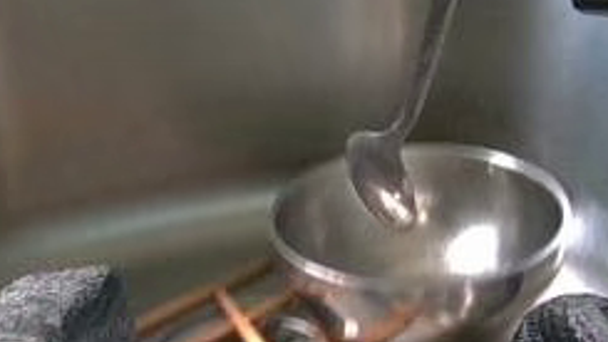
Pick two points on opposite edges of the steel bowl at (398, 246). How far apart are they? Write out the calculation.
True span ~ 14.1 cm
Edges: (271, 232), (559, 264)
Span in the image = sqrt((559 - 271)**2 + (264 - 232)**2) = 290 px
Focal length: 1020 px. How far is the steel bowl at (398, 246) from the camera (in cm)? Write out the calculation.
Depth = focal length * true span / span in the image = 1020 * 14.1 / 290 = 49.6 cm
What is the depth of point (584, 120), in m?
0.53
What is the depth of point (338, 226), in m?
0.54
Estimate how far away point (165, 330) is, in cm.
53.9
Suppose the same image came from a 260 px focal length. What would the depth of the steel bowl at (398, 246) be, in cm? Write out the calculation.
Depth = focal length * true span / span in the image = 260 * 14.1 / 290 = 12.6 cm
